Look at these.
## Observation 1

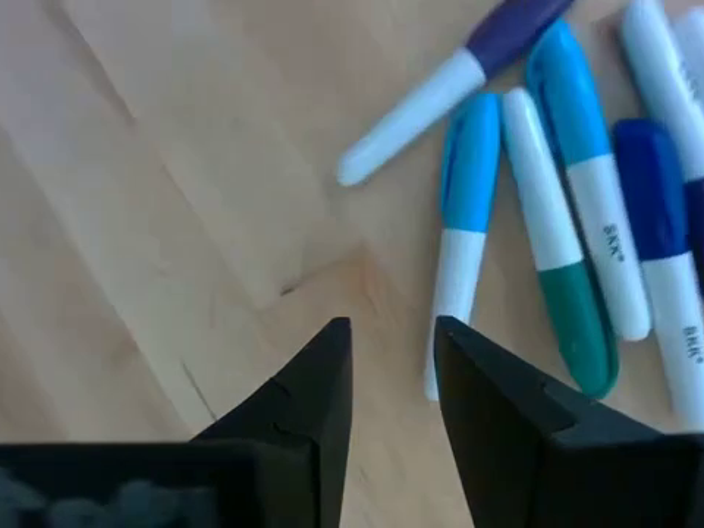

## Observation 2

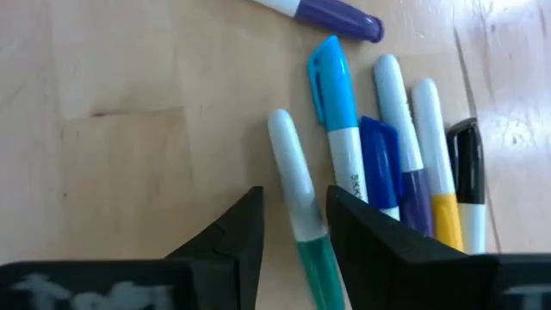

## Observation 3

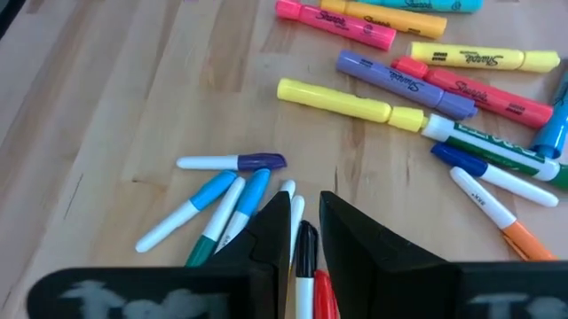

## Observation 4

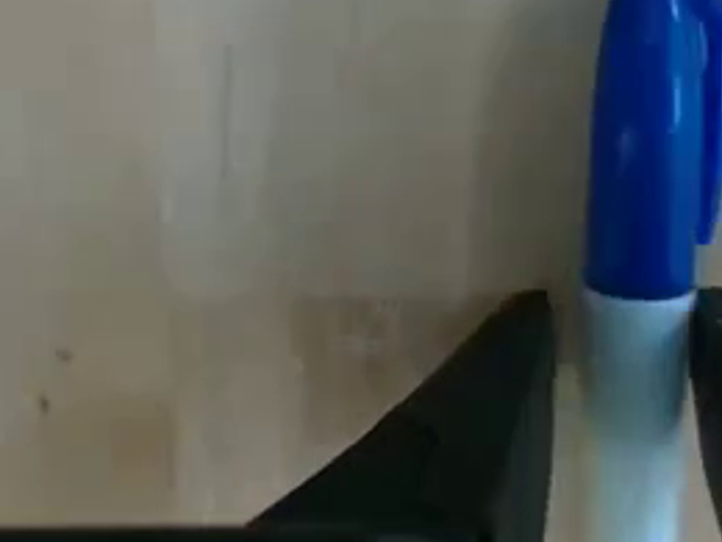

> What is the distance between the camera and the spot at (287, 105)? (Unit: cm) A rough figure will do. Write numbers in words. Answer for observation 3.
twenty-five centimetres
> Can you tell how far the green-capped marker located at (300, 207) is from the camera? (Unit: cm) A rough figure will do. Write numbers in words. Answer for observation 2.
eleven centimetres
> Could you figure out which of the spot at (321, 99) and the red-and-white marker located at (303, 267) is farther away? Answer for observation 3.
the spot at (321, 99)
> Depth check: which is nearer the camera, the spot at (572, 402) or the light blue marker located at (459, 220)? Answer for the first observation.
the spot at (572, 402)
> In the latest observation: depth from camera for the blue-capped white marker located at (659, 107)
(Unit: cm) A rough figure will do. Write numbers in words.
nine centimetres
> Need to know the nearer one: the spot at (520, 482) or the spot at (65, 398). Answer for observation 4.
the spot at (520, 482)
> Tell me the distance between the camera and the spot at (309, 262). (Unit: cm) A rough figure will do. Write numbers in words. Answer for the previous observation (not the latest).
nineteen centimetres
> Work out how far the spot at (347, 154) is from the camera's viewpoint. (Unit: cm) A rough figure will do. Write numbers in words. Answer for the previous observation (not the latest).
twenty-three centimetres
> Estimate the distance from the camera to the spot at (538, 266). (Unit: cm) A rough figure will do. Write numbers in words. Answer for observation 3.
four centimetres
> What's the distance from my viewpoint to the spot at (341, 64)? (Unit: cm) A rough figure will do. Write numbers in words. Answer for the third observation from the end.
eleven centimetres
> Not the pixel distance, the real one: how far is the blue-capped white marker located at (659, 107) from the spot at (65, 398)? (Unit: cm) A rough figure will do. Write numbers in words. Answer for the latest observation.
eight centimetres
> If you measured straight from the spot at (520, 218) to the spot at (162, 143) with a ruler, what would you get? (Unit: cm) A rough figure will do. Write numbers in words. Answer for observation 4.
four centimetres
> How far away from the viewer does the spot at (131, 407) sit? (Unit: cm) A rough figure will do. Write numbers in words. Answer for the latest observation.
twelve centimetres
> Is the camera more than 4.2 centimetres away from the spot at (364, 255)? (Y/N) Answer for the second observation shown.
Y
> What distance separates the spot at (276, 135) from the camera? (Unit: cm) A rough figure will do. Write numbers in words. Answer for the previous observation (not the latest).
twenty-four centimetres
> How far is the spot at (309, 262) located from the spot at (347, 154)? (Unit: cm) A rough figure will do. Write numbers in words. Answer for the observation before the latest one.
nine centimetres
